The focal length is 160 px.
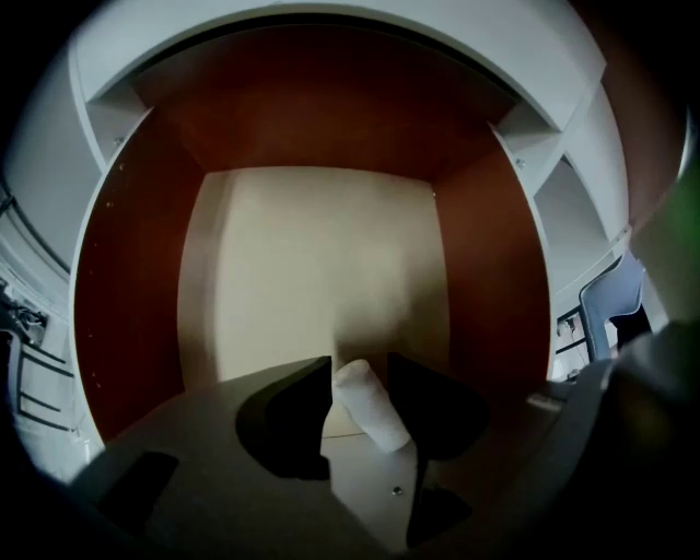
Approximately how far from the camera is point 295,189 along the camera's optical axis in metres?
0.138

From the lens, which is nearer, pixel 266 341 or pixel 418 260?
pixel 266 341

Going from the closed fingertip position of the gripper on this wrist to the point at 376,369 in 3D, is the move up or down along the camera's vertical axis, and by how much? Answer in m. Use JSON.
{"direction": "down", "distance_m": 0.025}

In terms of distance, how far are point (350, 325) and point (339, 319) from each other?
10mm

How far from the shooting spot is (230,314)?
4.66 inches

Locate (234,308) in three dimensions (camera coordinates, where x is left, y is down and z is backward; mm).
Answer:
(99, 26, -120)

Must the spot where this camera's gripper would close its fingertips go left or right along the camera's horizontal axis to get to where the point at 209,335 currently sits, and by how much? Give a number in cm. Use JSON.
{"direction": "left", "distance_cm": 13.3}

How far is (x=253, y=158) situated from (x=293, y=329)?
162mm

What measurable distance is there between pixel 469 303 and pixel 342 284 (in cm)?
11.4

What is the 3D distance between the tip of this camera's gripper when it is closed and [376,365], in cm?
3.4

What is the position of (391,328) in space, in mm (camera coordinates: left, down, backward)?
(-33, 44, -138)

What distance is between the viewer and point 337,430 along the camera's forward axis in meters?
0.114

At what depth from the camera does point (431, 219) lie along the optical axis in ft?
0.522

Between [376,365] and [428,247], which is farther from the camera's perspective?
[428,247]

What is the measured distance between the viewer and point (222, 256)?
0.122m

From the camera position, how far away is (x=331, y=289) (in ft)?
0.439

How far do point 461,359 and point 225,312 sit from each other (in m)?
0.217

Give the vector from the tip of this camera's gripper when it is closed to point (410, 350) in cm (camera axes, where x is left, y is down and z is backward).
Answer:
(-4.5, 1.4, -3.1)

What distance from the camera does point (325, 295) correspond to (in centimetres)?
13.3

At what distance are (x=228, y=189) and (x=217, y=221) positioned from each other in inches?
1.36

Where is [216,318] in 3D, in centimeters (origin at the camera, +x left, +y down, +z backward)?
(11.8, 3.5, -11.6)

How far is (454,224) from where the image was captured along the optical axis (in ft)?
0.471

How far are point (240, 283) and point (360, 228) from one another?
0.115 meters

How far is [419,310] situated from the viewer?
145 mm
